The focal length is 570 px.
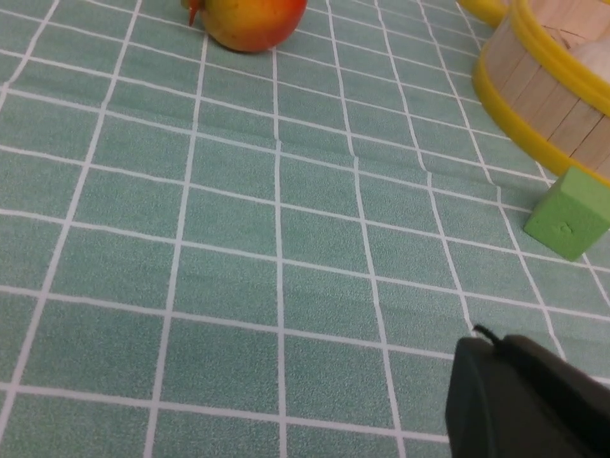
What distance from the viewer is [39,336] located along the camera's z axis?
0.20 m

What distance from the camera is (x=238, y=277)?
0.25 meters

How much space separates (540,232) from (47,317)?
0.27 m

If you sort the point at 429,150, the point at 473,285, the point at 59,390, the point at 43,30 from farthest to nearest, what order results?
1. the point at 429,150
2. the point at 43,30
3. the point at 473,285
4. the point at 59,390

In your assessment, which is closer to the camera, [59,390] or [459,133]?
[59,390]

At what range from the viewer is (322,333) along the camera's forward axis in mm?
248

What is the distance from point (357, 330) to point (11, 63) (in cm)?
22.8

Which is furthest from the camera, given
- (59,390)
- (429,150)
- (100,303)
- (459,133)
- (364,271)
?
(459,133)

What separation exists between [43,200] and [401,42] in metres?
0.33

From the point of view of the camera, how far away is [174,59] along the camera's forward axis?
35.3 centimetres

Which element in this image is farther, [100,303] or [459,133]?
[459,133]

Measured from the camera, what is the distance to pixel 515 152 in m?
0.41

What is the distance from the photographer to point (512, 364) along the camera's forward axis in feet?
0.34

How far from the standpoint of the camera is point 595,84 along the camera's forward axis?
1.232ft

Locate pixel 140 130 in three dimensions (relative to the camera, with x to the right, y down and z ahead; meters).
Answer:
(-0.086, -0.052, 0.297)

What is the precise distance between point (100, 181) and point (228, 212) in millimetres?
62

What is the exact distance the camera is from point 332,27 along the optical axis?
17.79 inches

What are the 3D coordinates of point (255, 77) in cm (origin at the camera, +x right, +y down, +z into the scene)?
(-3.2, -9.7, 36.7)

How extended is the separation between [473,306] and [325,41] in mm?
237

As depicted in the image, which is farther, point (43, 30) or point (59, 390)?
point (43, 30)

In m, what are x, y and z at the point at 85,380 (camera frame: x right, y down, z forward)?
(-0.077, 0.053, 0.198)

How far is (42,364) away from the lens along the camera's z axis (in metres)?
0.20

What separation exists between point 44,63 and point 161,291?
0.528ft
